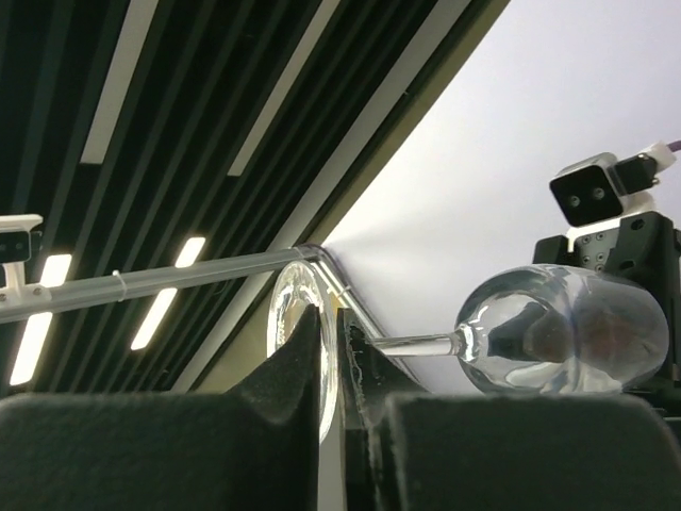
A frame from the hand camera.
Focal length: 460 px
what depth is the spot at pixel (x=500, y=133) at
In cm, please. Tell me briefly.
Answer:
It's roughly 78 cm from the lens.
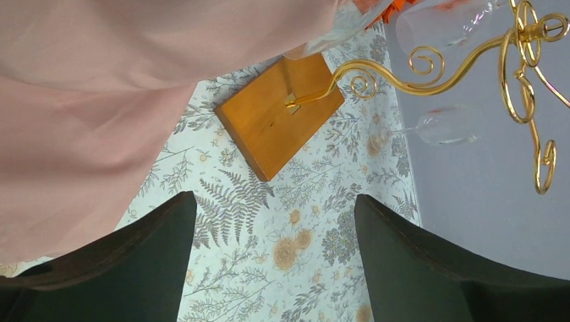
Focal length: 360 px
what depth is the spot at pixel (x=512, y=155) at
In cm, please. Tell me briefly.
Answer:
It's roughly 69 cm from the lens.
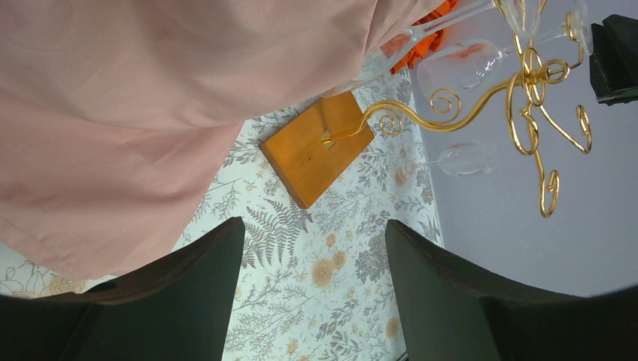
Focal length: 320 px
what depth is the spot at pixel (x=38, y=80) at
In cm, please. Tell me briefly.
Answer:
It's roughly 17 cm from the lens.
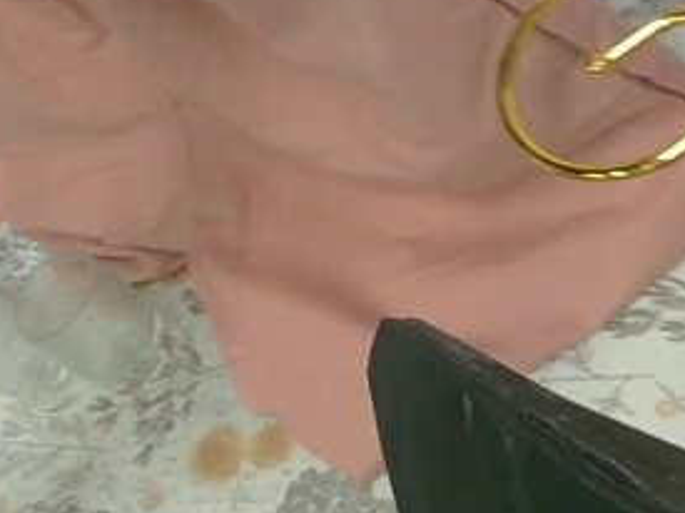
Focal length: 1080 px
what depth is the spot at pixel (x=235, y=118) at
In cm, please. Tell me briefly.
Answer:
It's roughly 59 cm from the lens.
